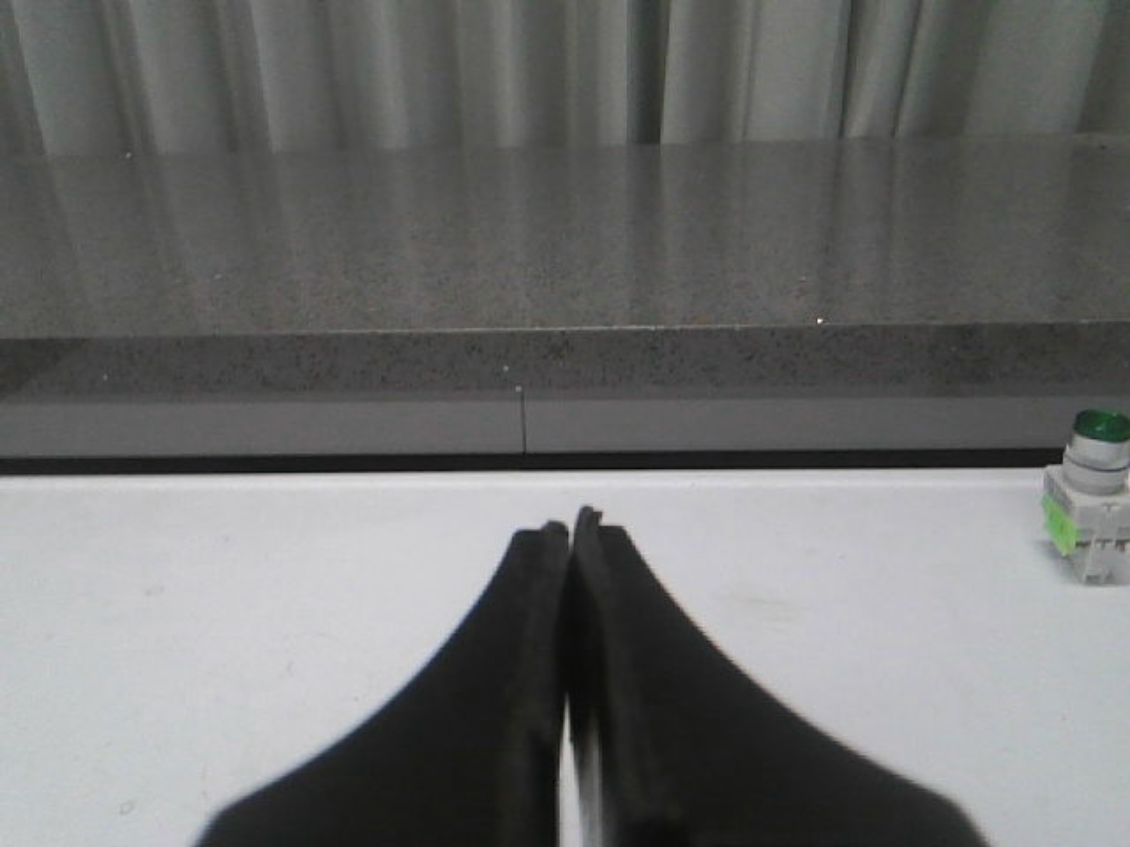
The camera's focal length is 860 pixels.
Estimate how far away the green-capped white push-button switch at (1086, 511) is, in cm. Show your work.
Physical size ≈ 8.4 cm
Edge pixels: (1086, 412), (1086, 581)
Size in pixels = 581 − 412 = 169 px
Depth = focal length × physical size ÷ size in pixels = 860 × 8.4 ÷ 169 = 42.7 cm
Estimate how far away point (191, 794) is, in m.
0.336
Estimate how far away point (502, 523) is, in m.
0.497
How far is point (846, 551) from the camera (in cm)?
45.9
